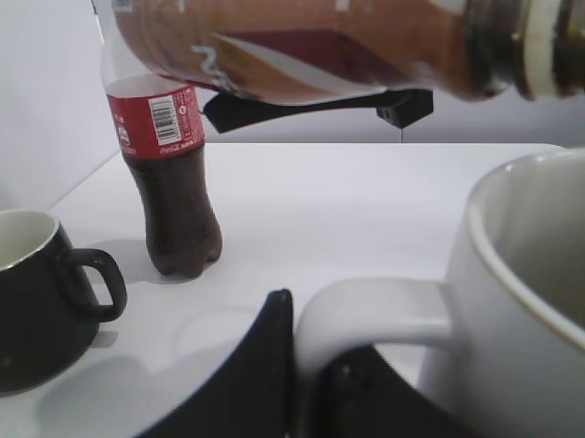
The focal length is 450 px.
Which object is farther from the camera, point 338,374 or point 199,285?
point 199,285

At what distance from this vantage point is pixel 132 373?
0.959 feet

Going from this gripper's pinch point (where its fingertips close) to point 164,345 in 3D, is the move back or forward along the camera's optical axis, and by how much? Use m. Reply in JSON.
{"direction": "forward", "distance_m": 0.191}

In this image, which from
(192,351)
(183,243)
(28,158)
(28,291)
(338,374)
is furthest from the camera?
(28,158)

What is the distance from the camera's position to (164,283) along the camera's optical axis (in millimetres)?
369

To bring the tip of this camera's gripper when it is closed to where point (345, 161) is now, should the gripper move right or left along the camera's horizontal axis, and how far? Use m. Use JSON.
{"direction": "right", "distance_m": 0.062}

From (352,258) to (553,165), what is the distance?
11.34 inches

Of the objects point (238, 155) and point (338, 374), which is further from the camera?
point (238, 155)

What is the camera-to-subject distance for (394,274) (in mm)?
362

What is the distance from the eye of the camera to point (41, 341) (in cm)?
27.9

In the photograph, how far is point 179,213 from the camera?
349 millimetres

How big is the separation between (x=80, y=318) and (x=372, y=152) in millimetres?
390

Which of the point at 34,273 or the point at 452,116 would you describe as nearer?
the point at 34,273

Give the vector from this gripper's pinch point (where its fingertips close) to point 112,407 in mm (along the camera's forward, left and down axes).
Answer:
(152, 110, 87)

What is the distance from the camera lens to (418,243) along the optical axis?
396 mm

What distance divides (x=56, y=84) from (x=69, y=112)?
36 mm

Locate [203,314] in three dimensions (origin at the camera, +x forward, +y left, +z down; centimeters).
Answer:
(33.5, 6.6, 8.2)

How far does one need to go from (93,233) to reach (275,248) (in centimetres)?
18.4

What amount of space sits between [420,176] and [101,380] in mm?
372

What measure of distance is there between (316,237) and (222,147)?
25.8 centimetres

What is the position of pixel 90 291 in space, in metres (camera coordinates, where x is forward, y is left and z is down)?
(0.319, 0.142, 0.062)

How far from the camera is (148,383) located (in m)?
0.28

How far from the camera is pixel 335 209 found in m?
0.46

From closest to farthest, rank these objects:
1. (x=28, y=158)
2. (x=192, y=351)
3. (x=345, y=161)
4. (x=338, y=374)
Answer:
(x=338, y=374) < (x=192, y=351) < (x=28, y=158) < (x=345, y=161)

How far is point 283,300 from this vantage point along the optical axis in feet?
0.36

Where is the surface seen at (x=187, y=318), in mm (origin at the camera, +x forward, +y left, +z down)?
(332, 77, 85)

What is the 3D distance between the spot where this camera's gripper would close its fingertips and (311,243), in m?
0.29
